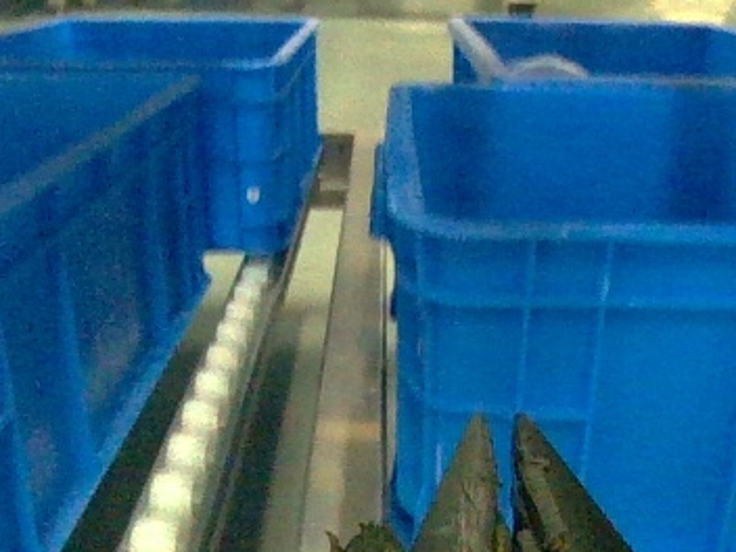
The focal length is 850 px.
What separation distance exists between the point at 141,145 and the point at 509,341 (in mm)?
275

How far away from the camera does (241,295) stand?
0.664 meters

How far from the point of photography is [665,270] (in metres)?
0.295

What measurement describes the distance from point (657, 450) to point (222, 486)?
251 millimetres

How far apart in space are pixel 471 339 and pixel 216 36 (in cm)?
79.5

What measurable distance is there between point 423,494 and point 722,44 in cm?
82.7

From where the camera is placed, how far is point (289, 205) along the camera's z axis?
73.4 cm

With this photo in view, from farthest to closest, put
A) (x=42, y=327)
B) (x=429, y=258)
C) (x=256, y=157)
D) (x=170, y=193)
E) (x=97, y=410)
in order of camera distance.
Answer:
(x=256, y=157), (x=170, y=193), (x=97, y=410), (x=42, y=327), (x=429, y=258)

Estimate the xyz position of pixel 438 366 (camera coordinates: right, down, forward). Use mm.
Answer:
(27, 34, 319)

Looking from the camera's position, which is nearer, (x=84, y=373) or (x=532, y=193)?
(x=84, y=373)

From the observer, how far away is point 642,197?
24.45 inches

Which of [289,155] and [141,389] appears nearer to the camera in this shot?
[141,389]

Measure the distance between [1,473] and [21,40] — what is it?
681mm

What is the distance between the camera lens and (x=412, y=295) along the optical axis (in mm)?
314

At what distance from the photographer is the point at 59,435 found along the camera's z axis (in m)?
0.391

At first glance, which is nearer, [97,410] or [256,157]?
[97,410]

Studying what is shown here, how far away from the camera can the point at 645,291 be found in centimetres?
29.9

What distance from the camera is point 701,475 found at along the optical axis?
0.332 m

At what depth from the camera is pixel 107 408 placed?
457 millimetres

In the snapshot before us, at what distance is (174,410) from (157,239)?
0.379 feet

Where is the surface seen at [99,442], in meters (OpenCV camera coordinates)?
(-0.135, 0.084, 0.439)

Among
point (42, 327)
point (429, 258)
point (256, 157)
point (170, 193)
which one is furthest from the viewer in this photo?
point (256, 157)

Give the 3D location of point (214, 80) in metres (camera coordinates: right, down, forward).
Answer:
(-0.117, -0.150, 0.653)
